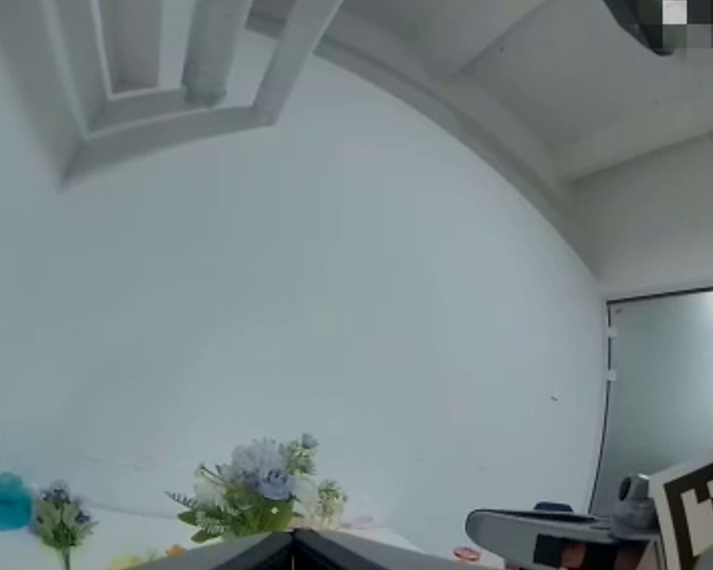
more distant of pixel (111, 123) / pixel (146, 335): pixel (111, 123)
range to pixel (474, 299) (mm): 1321
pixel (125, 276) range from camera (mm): 639
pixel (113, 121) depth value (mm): 734
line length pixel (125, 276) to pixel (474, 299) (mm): 1270
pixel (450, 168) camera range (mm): 1484
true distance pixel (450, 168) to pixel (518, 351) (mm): 915
